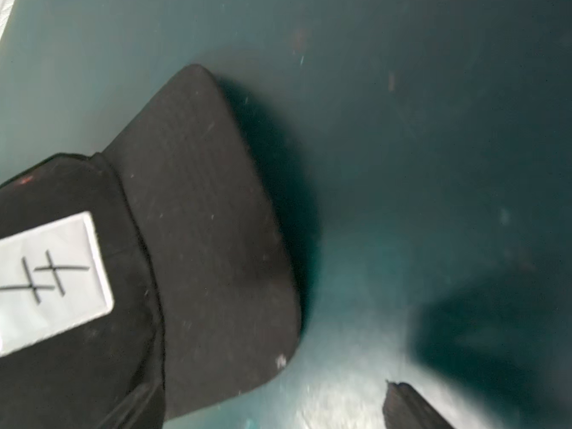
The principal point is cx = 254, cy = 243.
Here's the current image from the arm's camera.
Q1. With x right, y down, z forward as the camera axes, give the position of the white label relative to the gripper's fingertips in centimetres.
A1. (-10.9, -2.6, 4.5)

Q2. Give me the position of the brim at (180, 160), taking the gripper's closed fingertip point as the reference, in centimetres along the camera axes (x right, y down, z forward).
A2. (-4.3, -8.4, 4.1)

